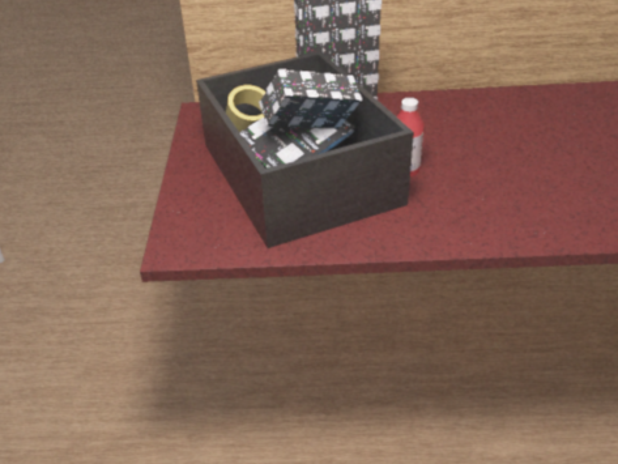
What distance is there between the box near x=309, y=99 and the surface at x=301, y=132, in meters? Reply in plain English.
The segment joining the box near x=309, y=99 and the surface at x=301, y=132 has a length of 0.12 m.
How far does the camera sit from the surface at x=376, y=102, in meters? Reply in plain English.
By my estimate, the surface at x=376, y=102 is 1.26 m from the camera.
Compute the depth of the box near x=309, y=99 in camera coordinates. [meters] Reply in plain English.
The box near x=309, y=99 lies at roughly 1.19 m from the camera.
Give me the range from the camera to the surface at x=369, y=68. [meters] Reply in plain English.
Measured from the camera, the surface at x=369, y=68 is 1.53 m away.
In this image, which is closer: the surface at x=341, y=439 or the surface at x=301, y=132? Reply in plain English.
From the camera's viewpoint, the closer of the surface at x=341, y=439 and the surface at x=301, y=132 is the surface at x=301, y=132.
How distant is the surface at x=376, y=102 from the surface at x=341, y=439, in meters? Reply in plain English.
The straight-line distance between the surface at x=341, y=439 and the surface at x=376, y=102 is 0.86 m.
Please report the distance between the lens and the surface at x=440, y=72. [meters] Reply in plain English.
From where the picture was taken, the surface at x=440, y=72 is about 1.91 m away.
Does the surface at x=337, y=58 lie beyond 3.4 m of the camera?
No.
